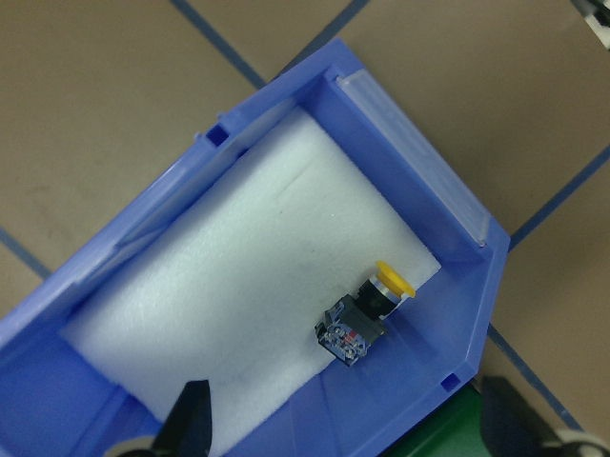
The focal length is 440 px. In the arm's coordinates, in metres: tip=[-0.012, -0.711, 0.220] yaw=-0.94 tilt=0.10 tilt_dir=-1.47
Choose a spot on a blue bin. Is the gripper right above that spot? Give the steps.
Blue bin: at (62, 409)
Spot straight below the gripper: (303, 265)
Gap right in the image ≈ -0.164 m
Gap up in the image ≈ -0.078 m
Image right, in the arm's axes = (cos(yaw), sin(yaw)) = (cos(-0.94), sin(-0.94)) = (0.590, -0.808)
Image up, in the arm's axes = (-sin(yaw), cos(yaw)) = (0.808, 0.590)
Move = gap right · image right + gap up · image up = -0.164 · (0.590, -0.808) + (-0.078) · (0.808, 0.590) = (-0.160, 0.086) m
Target = tip + move = (-0.012, -0.711) + (-0.160, 0.086) = (-0.172, -0.625) m
Length of the move = √((-0.160)² + 0.086²) = 0.182 m
Lined up (within 0.02 m)? 0.182 ≥ 0.02, so no
